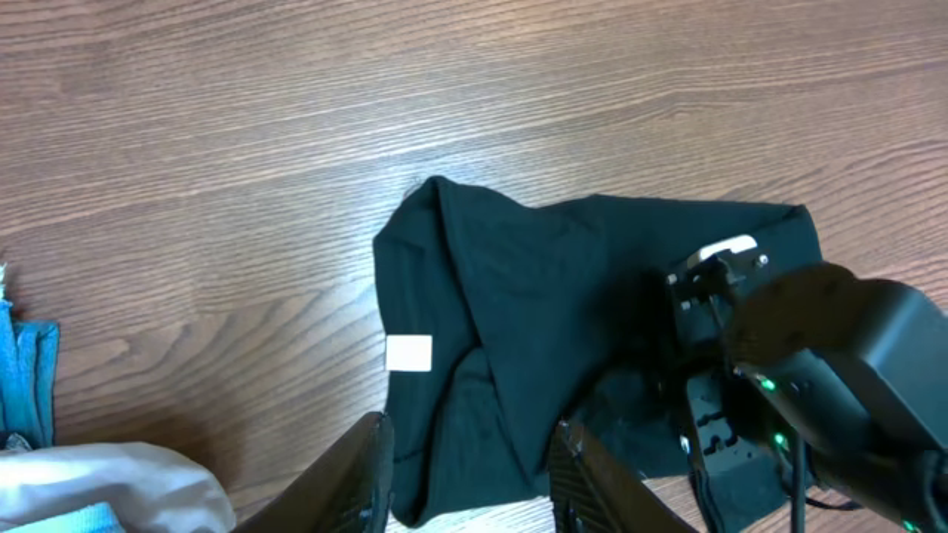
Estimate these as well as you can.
Please estimate the fingertips' distance from the small white label.

28.3 cm

